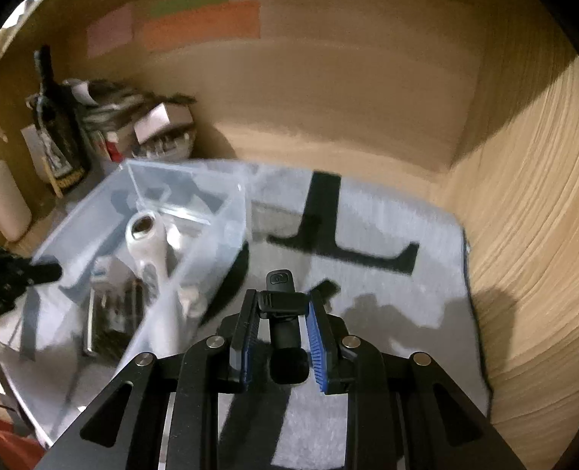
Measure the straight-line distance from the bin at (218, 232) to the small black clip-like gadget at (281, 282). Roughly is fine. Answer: It's about 7 cm.
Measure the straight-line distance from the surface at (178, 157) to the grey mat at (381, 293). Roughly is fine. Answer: It's about 33 cm.
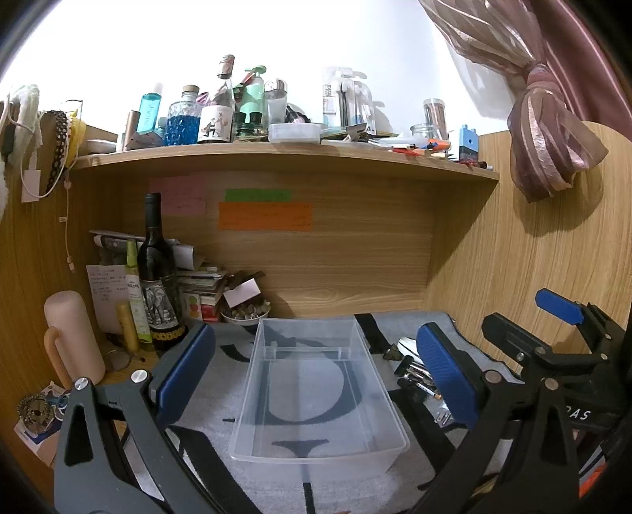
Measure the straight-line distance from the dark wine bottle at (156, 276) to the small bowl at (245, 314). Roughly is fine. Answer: It's about 20 cm.
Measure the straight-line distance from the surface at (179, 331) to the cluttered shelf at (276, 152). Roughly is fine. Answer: It's about 33 cm.
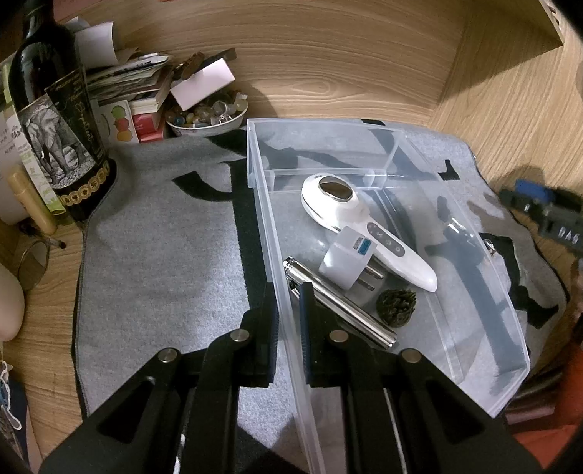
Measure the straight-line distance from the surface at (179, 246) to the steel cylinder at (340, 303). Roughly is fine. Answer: It's about 14 cm.
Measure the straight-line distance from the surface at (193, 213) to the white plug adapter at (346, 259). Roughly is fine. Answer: It's about 14 cm.
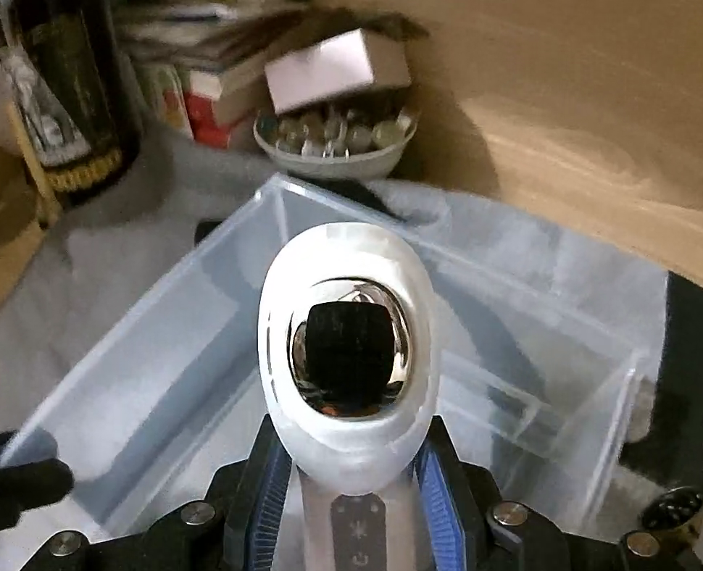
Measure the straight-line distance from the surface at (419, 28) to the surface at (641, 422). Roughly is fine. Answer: It's about 28 cm.
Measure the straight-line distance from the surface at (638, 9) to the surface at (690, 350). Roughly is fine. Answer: It's about 21 cm.
